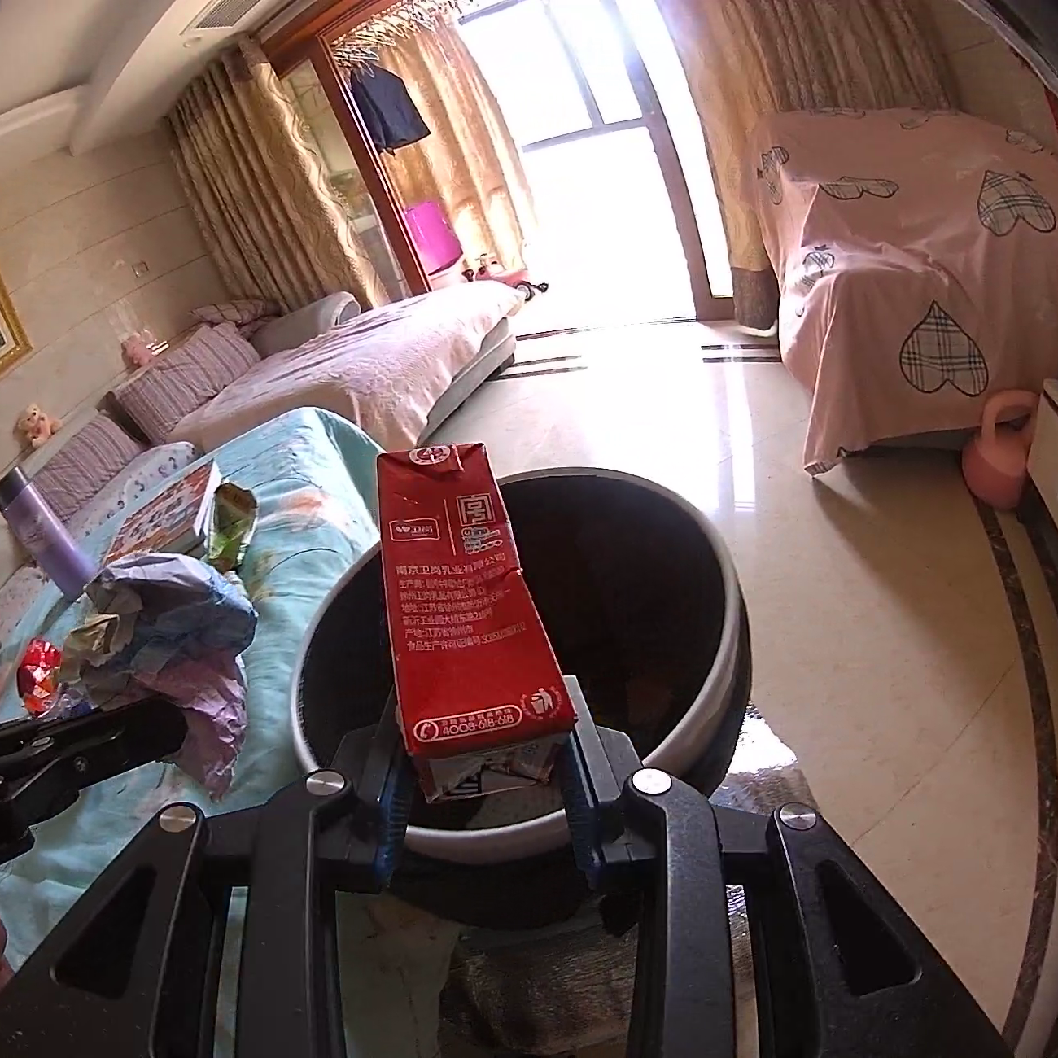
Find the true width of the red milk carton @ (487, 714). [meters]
0.031 meters

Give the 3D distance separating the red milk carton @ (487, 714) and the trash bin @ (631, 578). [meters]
0.199 meters

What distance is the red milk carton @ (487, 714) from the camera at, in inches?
3.5 inches

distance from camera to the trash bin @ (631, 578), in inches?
10.7 inches

